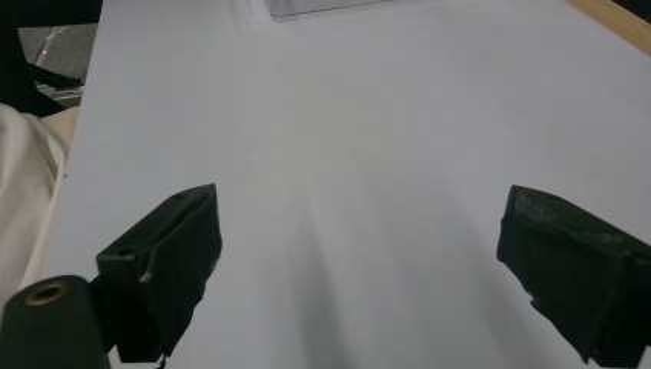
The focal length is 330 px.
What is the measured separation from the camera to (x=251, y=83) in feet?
0.935

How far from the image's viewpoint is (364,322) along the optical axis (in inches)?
6.74

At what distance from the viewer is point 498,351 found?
0.531 ft

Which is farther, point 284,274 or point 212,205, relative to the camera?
point 284,274

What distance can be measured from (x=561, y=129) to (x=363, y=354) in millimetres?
221

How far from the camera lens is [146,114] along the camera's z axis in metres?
0.265

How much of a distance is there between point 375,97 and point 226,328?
0.200 m

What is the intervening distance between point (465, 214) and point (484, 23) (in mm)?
236

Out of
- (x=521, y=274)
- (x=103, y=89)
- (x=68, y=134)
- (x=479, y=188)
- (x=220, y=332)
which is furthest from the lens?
(x=68, y=134)

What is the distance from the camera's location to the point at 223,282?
0.185 meters

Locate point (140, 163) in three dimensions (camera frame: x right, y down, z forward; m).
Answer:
(-0.130, -0.015, 0.235)

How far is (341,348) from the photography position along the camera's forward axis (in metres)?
0.164

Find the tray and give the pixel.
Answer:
(323, 5)

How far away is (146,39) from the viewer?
33.0 cm

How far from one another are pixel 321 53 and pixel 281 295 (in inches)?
8.88

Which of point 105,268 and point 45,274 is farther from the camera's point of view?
point 45,274

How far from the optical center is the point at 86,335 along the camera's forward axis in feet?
0.167

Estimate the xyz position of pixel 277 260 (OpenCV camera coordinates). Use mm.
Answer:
(-27, 43, 191)
